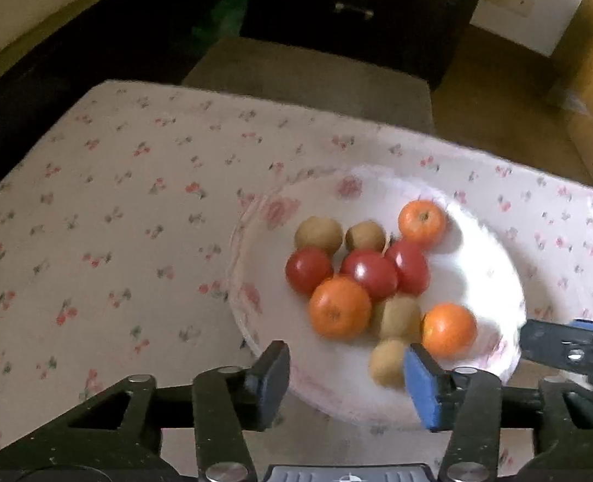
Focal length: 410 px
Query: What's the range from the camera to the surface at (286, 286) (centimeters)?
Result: 24.2
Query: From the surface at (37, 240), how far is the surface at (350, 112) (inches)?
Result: 12.5
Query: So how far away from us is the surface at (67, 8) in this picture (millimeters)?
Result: 316
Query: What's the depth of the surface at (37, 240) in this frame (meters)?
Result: 0.241
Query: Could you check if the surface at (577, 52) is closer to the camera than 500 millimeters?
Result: No.
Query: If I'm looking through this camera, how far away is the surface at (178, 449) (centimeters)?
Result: 18.3
